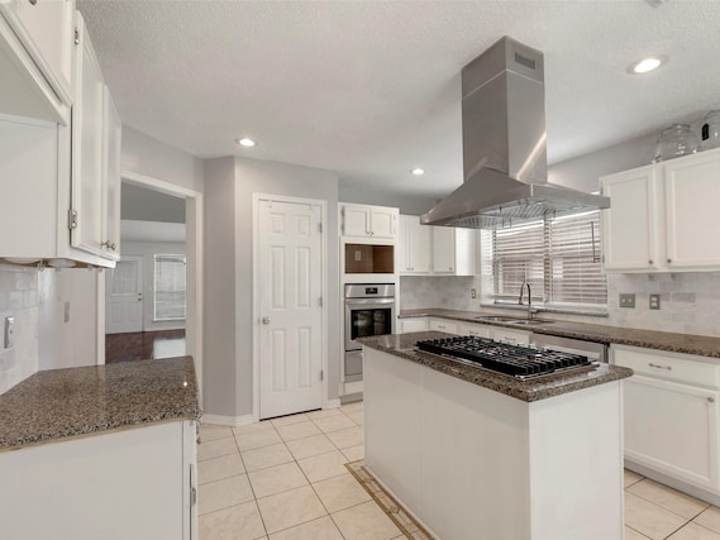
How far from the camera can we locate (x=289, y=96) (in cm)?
228

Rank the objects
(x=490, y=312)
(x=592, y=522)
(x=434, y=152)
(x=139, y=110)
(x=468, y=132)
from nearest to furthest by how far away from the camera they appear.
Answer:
(x=592, y=522) < (x=468, y=132) < (x=139, y=110) < (x=434, y=152) < (x=490, y=312)

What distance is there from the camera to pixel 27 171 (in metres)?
1.15

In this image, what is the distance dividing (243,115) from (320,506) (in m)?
2.53

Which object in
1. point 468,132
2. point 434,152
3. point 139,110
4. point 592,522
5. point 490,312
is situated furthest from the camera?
point 490,312

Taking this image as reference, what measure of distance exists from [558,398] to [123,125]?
3.19 meters

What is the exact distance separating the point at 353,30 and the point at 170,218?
18.7 feet

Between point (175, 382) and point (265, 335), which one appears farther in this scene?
point (265, 335)

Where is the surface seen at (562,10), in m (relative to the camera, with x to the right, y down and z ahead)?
(0.85, -1.09, 1.51)

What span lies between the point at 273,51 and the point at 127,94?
3.55ft

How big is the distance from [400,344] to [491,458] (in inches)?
34.4

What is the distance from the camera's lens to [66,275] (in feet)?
8.58

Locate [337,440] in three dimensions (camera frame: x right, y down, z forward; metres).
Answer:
(-0.18, 1.39, 2.99)

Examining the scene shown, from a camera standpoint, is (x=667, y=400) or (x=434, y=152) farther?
(x=434, y=152)

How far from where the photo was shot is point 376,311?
4082 mm

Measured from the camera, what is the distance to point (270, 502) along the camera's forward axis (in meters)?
2.19

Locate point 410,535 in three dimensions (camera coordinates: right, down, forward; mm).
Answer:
(258, 1344, 1852)

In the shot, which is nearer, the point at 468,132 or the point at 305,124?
the point at 468,132

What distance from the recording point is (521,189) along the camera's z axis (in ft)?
5.28

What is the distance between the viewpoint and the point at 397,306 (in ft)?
13.6

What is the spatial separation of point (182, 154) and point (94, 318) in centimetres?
151

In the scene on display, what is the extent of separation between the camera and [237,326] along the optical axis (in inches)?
133

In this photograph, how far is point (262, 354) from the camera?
3464 millimetres
